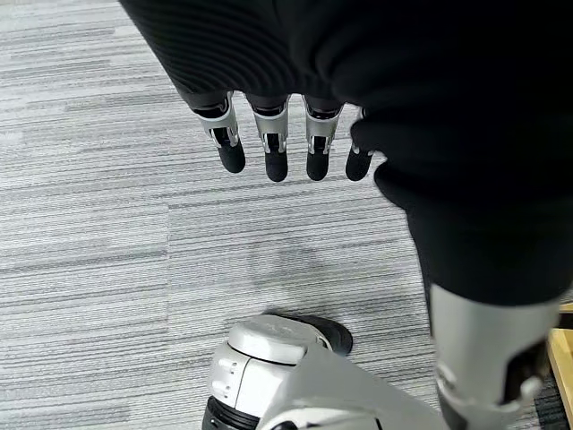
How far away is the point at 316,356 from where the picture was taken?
0.727 feet

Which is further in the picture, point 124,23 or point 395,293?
point 124,23

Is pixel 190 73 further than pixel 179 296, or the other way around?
pixel 179 296

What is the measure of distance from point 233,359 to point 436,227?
223mm

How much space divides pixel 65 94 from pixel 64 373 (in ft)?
1.964

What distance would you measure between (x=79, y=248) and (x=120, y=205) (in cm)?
11.1

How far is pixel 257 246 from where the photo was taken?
0.553 meters

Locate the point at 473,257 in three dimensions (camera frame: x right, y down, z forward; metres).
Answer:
(0.042, 0.006, 0.065)

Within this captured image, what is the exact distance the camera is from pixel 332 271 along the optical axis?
54.1 centimetres

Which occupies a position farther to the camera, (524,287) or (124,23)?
(124,23)

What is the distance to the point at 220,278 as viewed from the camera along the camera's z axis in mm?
538

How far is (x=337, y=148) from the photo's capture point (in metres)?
0.611

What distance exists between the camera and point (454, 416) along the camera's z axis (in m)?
0.091

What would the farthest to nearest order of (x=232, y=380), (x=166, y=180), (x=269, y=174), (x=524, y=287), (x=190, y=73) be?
1. (x=166, y=180)
2. (x=232, y=380)
3. (x=269, y=174)
4. (x=190, y=73)
5. (x=524, y=287)

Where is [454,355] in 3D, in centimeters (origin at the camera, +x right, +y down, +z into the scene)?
(4.6, 3.5, 8.0)

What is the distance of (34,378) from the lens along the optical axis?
0.491m

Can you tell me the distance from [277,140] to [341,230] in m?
0.407

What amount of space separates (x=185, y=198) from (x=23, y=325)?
0.371 metres

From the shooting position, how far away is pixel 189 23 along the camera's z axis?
0.225 feet

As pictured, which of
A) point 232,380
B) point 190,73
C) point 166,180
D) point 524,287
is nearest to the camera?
point 524,287

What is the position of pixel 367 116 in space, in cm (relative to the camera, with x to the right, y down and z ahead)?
(1.8, -2.7, 6.6)

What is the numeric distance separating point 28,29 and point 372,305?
1.066 m

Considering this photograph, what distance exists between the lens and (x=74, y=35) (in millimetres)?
693
